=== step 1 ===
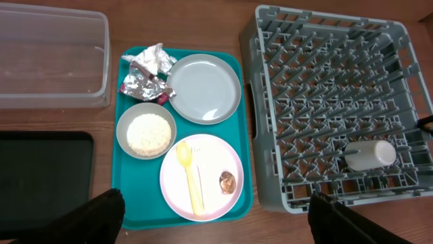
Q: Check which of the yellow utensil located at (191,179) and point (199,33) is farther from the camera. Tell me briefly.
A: Point (199,33) is deeper.
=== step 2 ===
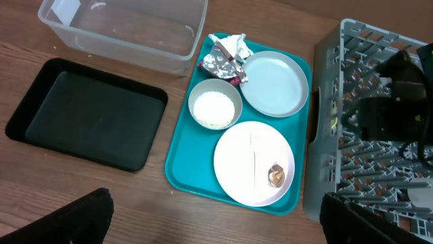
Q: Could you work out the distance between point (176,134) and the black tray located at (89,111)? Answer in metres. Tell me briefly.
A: roughly 0.199 meters
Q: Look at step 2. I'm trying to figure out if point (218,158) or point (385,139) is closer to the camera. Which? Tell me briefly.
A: Point (385,139) is the nearer one.
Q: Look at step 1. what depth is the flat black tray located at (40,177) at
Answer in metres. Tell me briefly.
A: It's 0.429 meters away.
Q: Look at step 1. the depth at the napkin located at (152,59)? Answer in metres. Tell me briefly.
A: Roughly 0.511 meters from the viewpoint.
